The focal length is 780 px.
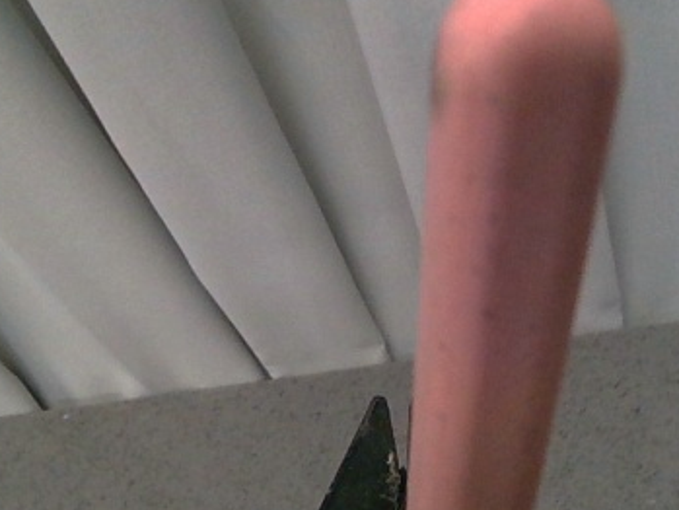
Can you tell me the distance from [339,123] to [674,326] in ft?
0.723

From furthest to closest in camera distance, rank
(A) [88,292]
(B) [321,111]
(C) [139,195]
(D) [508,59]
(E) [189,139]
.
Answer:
(A) [88,292] → (C) [139,195] → (B) [321,111] → (E) [189,139] → (D) [508,59]

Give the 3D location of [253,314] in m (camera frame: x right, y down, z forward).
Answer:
(-0.050, 0.034, 0.448)

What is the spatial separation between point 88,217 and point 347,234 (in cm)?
14.1

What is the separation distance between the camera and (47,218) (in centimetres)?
41.4

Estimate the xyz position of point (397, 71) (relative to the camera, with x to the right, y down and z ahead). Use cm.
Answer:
(2.4, -7.7, 32.3)

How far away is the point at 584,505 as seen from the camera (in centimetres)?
38.3

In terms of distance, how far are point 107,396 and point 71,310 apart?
0.097m

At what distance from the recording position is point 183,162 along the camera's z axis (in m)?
0.359

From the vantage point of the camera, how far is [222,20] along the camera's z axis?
0.330 metres

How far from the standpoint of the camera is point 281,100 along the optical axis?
0.377 m

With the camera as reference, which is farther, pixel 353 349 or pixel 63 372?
pixel 63 372

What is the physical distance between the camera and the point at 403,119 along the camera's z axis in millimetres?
342

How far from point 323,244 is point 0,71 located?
181mm

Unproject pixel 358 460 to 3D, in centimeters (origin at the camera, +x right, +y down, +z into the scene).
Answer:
(0.2, 2.2, 8.5)

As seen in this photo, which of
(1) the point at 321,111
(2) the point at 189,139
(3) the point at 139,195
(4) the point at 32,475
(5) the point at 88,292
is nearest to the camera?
(2) the point at 189,139

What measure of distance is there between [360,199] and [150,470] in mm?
222

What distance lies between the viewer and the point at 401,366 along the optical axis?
1.574ft

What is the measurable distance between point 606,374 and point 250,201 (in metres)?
0.217

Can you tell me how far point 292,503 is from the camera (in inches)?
17.15

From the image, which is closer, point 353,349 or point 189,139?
point 189,139

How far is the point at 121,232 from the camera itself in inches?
16.51

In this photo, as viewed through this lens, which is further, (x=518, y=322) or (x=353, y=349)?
(x=353, y=349)
